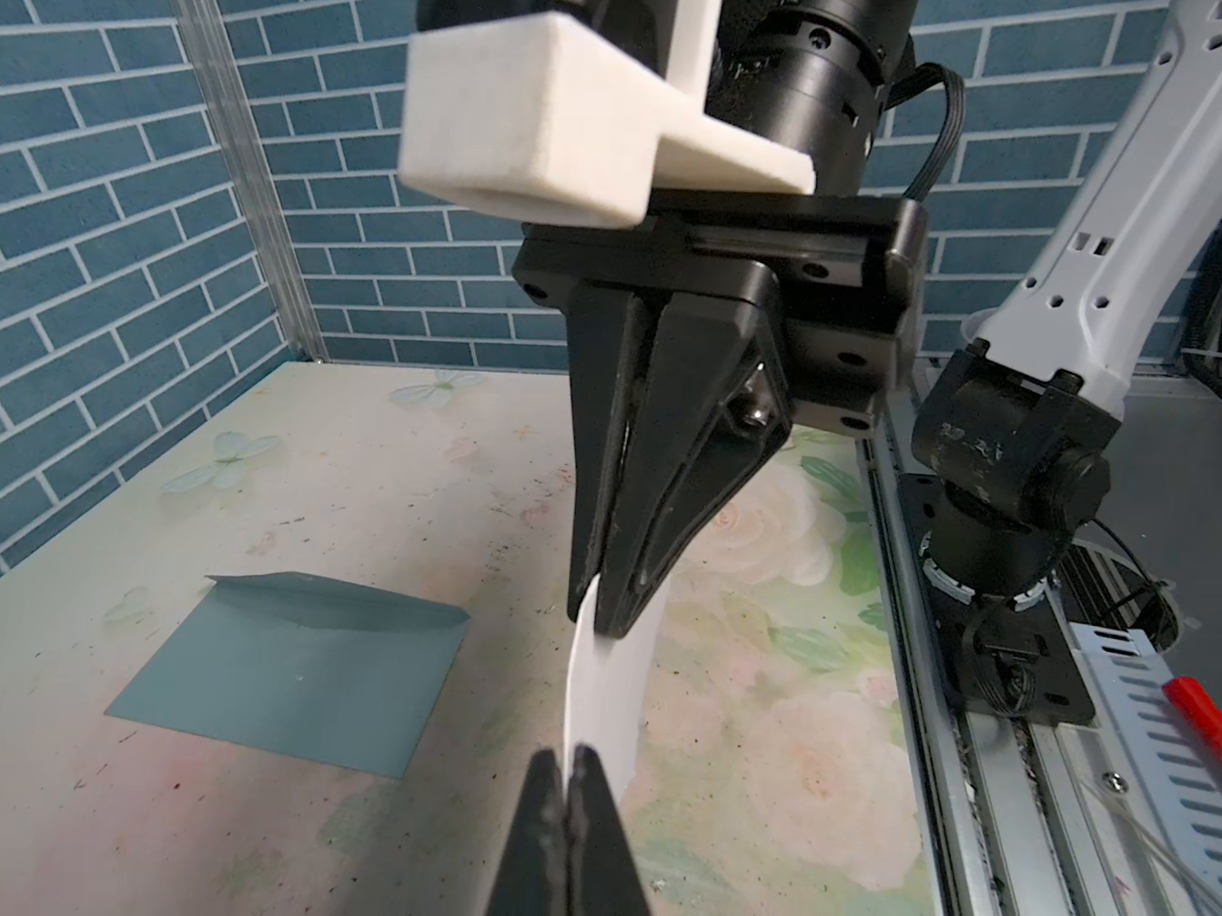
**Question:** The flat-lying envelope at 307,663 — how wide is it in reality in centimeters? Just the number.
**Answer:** 12.0

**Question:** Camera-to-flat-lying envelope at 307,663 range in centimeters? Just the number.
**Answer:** 42.5

